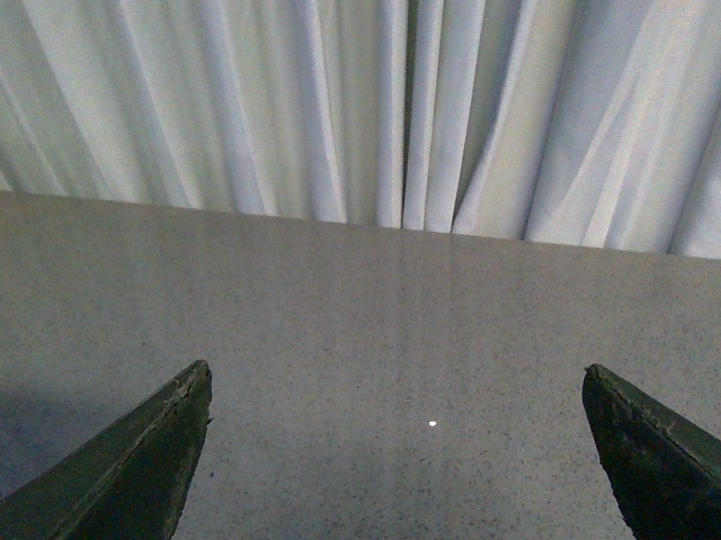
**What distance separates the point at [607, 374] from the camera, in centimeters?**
9.3 cm.

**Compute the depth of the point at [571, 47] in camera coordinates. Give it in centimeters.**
Roughly 48.9 cm.

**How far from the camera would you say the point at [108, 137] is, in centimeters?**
The camera is 73.8 cm from the point at [108, 137].

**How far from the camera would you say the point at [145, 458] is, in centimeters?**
7.3 cm from the camera.

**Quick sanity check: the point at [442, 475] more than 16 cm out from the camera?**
Yes

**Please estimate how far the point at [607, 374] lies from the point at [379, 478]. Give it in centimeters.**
I'd say 28.0 cm.

